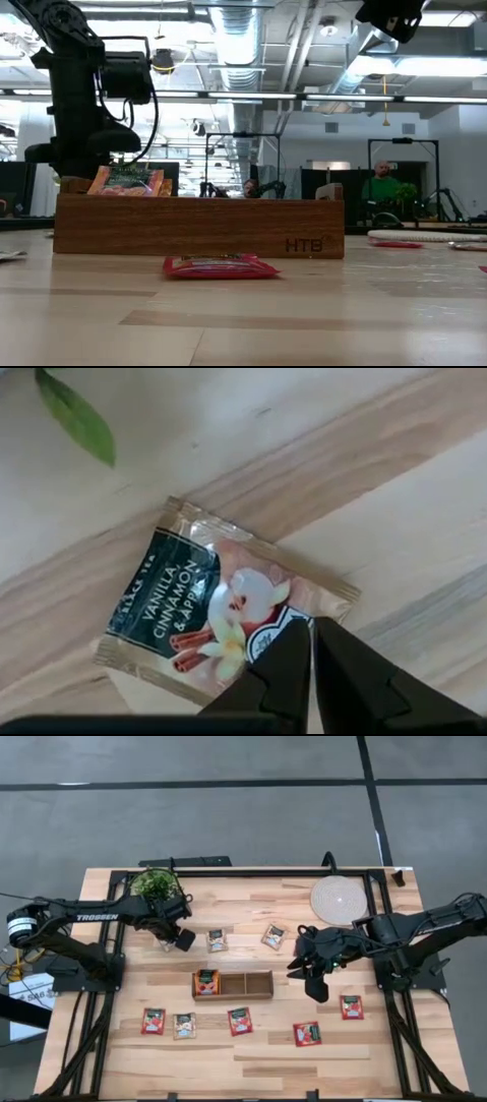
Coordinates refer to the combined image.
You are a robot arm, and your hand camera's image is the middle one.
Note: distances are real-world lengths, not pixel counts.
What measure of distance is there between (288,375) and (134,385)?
0.051 meters

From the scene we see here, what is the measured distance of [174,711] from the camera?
15.4 cm

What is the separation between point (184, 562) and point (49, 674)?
0.221 feet

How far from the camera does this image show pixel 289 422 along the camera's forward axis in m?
0.137

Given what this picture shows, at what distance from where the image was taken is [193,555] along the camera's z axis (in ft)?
0.475

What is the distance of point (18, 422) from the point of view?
143 millimetres

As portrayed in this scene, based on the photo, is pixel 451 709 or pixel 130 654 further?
pixel 130 654

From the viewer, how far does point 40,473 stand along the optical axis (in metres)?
0.145

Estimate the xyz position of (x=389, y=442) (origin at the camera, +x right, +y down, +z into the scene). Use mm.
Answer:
(50, -37, 136)

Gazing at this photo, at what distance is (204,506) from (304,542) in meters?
0.037

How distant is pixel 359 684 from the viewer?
0.218 ft

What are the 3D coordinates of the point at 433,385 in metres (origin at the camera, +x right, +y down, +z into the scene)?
(0.064, -0.056, 0.133)

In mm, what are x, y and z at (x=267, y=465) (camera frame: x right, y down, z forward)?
(8, -29, 140)

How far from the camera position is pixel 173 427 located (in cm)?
14.0

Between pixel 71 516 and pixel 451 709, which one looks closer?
pixel 451 709

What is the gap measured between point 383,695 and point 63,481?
0.416 feet

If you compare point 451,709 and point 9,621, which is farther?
point 9,621

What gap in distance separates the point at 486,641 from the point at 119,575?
0.450 ft

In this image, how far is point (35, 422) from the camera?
143mm

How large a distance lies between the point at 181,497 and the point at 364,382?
0.240ft

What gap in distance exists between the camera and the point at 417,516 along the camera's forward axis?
0.139 metres
